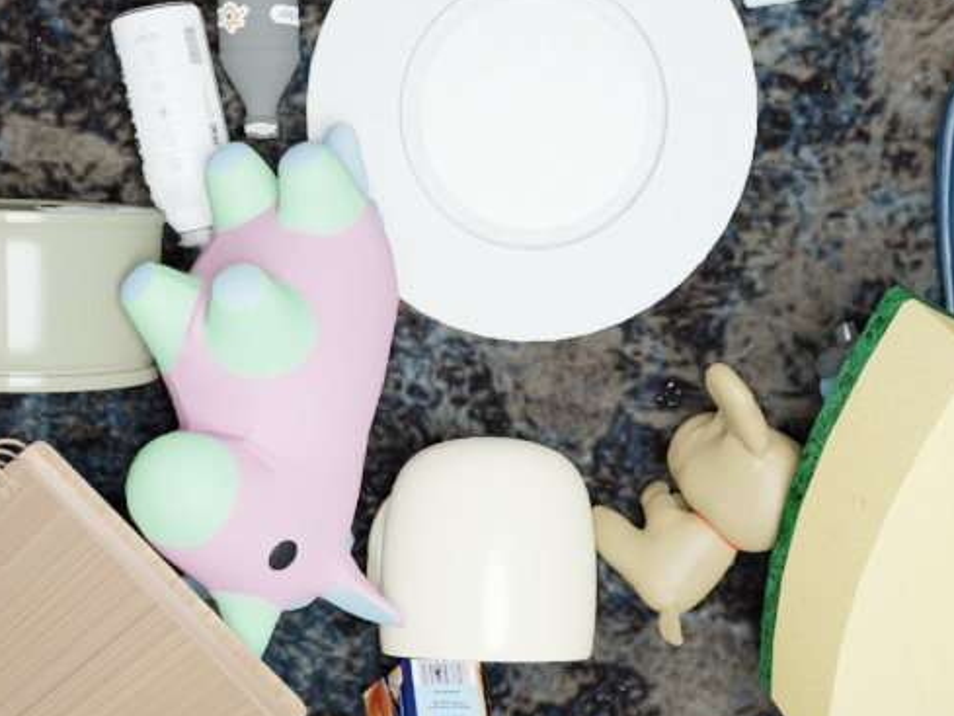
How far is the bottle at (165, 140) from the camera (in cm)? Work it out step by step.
Edges: (150, 6), (204, 245)
True size ≈ 11.1 cm
Size in pixels = √((204 − 150)² + (245 − 6)²) = 245 px
Focal length ≈ 1790 px
Distance = focal length × true size ÷ size in pixels = 1790 × 11.1 ÷ 245 = 81.1 cm
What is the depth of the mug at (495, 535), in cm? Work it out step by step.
Edges: (367, 550), (596, 550)
True size ≈ 10.5 cm
Size in pixels = 596 − 367 = 229 px
Distance = focal length × true size ÷ size in pixels = 1790 × 10.5 ÷ 229 = 82.1 cm
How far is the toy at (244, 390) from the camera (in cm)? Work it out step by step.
Edges: (247, 147), (257, 656)
True size ≈ 22.3 cm
Size in pixels = √((257 − 247)² + (656 − 147)²) = 509 px
Distance = focal length × true size ÷ size in pixels = 1790 × 22.3 ÷ 509 = 78.4 cm
